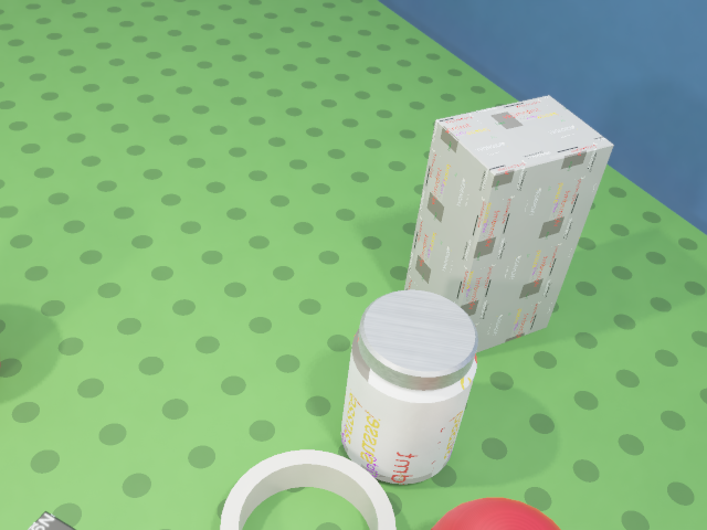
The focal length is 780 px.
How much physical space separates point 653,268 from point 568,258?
0.151 m

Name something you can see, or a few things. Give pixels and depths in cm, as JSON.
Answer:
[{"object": "box", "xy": [505, 212], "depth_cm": 47.1}, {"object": "jar", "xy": [408, 385], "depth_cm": 41.3}]

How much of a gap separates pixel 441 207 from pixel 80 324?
0.265m

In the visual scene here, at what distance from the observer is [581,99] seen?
817 mm

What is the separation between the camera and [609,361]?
56.8cm

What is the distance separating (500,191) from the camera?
45.6 centimetres

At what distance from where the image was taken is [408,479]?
1.529 feet

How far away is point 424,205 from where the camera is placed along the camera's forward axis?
1.712ft

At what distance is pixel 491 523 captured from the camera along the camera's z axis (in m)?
0.377

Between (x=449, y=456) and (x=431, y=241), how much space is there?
0.141 m

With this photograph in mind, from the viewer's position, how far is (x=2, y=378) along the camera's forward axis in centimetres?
50.7

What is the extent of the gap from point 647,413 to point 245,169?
0.390 metres

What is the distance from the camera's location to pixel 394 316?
0.436 m

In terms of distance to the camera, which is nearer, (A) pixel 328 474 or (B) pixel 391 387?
(B) pixel 391 387

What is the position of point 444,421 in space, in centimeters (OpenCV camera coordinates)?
(5.1, 8.7, 43.6)

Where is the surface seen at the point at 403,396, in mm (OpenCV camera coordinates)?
(27, 70, 418)
